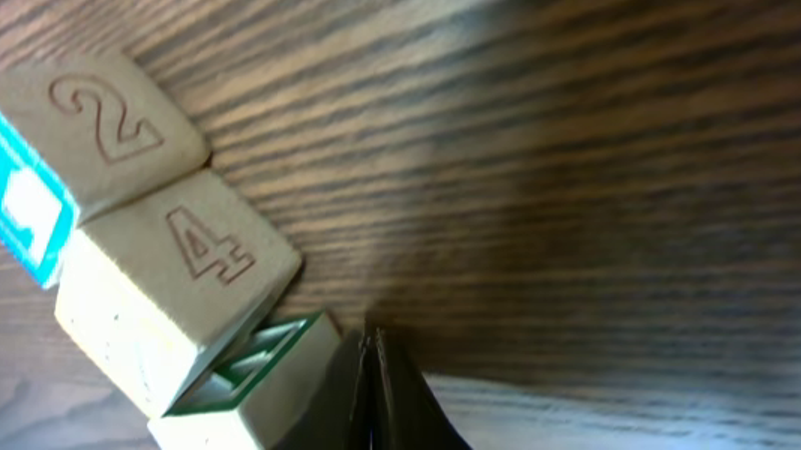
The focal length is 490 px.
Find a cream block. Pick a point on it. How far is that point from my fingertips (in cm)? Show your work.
Where the fingertips would meet: pixel (368, 356), depth ≈ 9.5 cm
Cream block: pixel (182, 264), depth ≈ 8.5 cm
Forward = object depth - fingertip depth = 8.5 - 9.5 = -1.0 cm
Right of the fingertips ≈ -3.2 cm
Down from the fingertips ≈ -2.0 cm
Total distance = sqrt(forward^2 + right^2 + down^2) = sqrt((-1.0)^2 + (-3.2)^2 + (-2.0)^2) = 3.9 cm
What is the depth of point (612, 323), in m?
0.07
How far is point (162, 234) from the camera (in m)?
0.09
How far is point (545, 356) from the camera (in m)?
0.08
